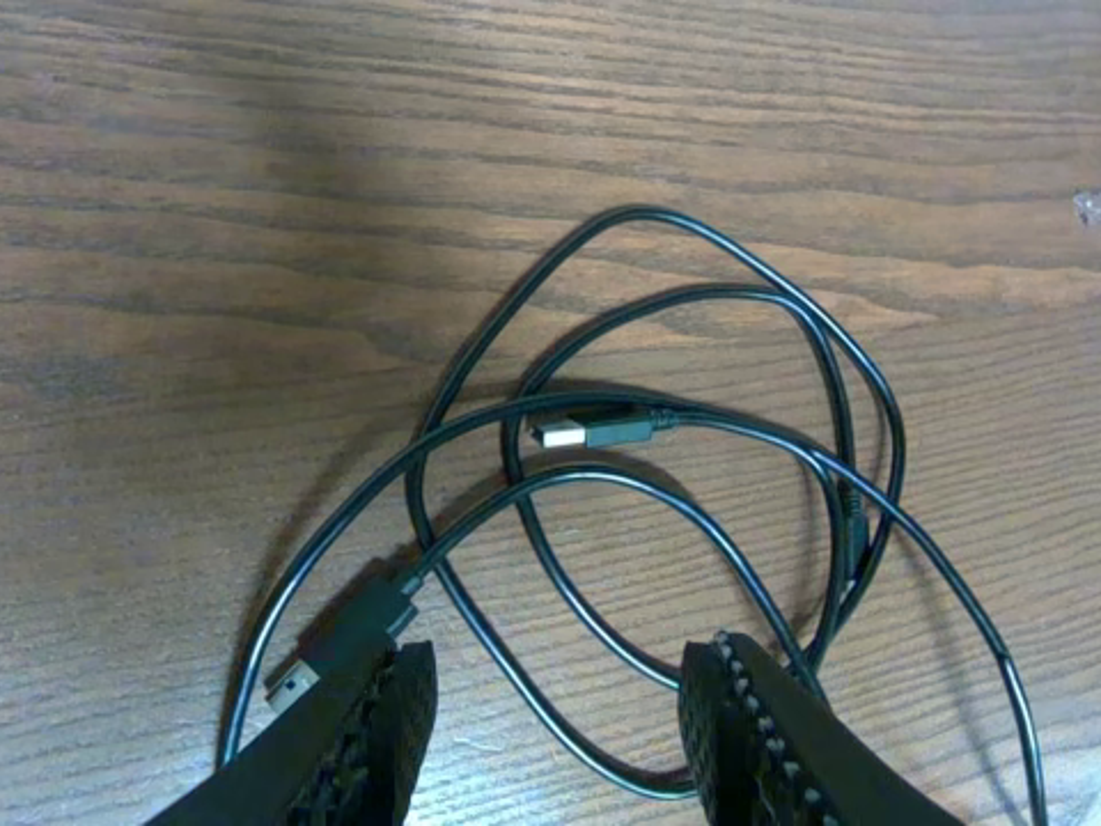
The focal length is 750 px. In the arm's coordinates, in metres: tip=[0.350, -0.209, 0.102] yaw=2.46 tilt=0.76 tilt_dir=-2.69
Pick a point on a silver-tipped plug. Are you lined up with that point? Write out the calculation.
Silver-tipped plug: pixel (590, 430)
Spot straight below the gripper: (399, 625)
Error right in the image ≈ 0.046 m
Error up in the image ≈ 0.053 m
Image right, in the arm's axes = (cos(yaw), sin(yaw)) = (cos(2.46), sin(2.46)) = (-0.777, 0.630)
Image up, in the arm's axes = (-sin(yaw), cos(yaw)) = (-0.630, -0.777)
Move = error right * image right + error up * image up = 0.046 * (-0.777, 0.630) + 0.053 * (-0.630, -0.777) = (-0.069, -0.012) m
Goal = tip + move = (0.350, -0.209) + (-0.069, -0.012) = (0.281, -0.221) m
Length of the move = sqrt((-0.069)^2 + (-0.012)^2) = 0.070 m
Lined up (within 0.02 m)? 0.070 >= 0.02, so no
